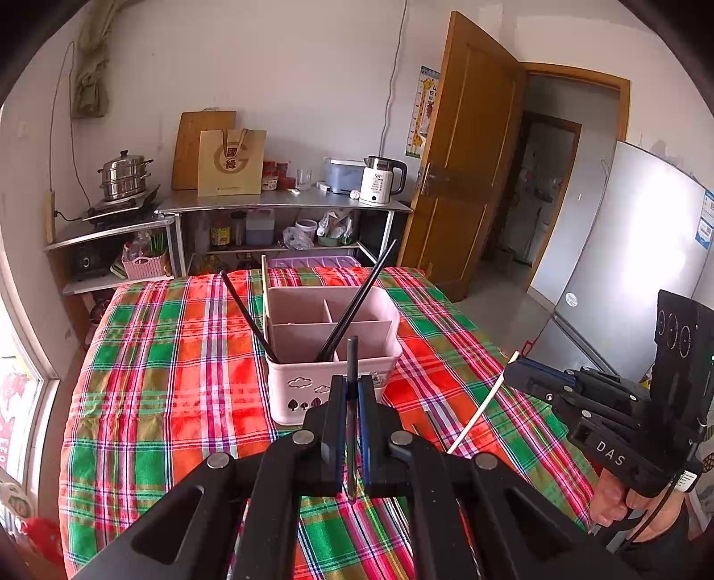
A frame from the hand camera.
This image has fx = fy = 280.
1. The pink divided caddy at (x=308, y=386) closer than the kettle at (x=379, y=181)? Answer yes or no.
yes
2. is the black chopstick at (x=353, y=357) behind the wooden door at (x=464, y=161) depth-wise
Answer yes or no.
no
3. Estimate the distance that separates the black chopstick at (x=353, y=357) and the kettle at (x=379, y=181). [inches]
47.8
4. Depth ordering question: the spot at (x=253, y=174) in front of the spot at (x=383, y=345) relative to the camera? Answer yes or no.
no
